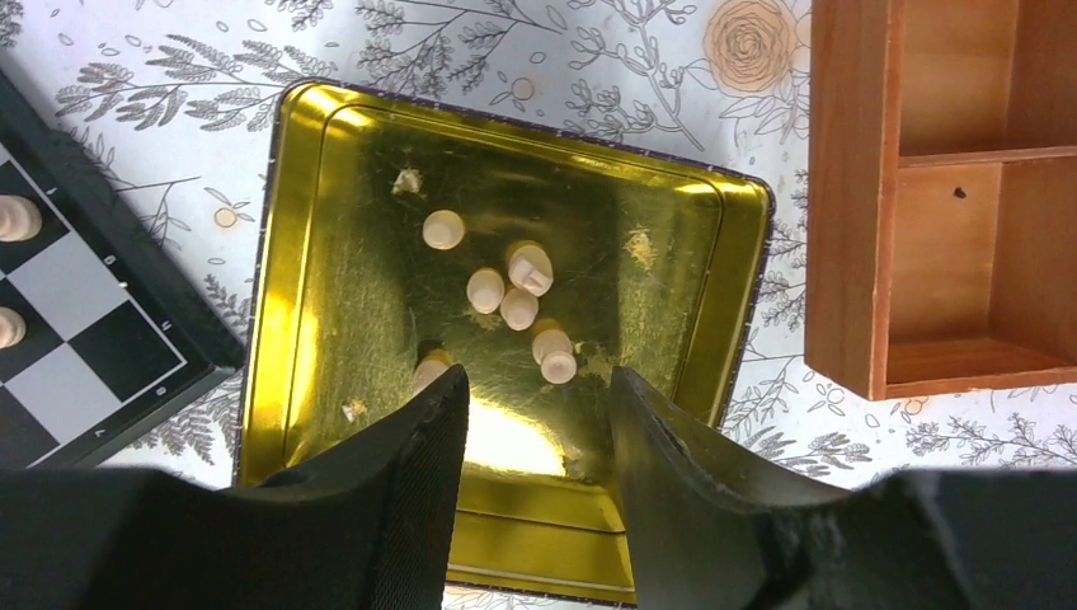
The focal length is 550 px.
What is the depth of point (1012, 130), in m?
0.235
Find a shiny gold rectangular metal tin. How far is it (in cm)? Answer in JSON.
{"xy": [652, 235], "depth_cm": 23.7}
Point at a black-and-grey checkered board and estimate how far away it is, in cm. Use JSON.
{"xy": [95, 359], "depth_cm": 21.9}
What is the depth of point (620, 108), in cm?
23.0
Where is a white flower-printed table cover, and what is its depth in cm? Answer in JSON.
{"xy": [155, 75], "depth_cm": 21.5}
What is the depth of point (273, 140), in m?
0.172
